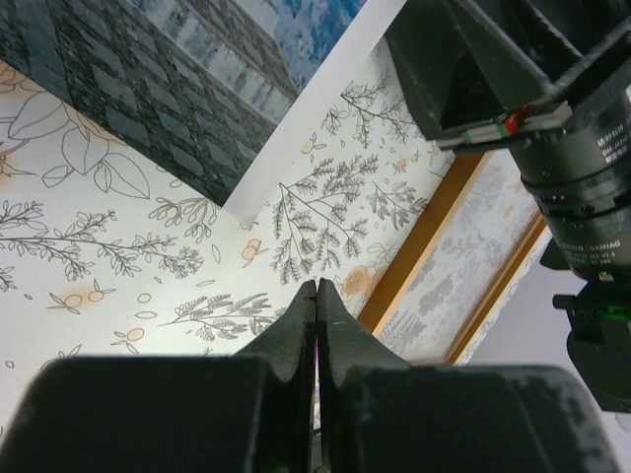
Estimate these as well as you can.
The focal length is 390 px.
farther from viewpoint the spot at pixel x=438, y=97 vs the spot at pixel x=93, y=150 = The spot at pixel x=438, y=97.
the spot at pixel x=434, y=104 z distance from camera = 19.5 cm.
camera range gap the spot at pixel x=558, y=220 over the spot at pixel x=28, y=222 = 6.8 cm.
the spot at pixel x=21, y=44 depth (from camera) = 11.4 cm.
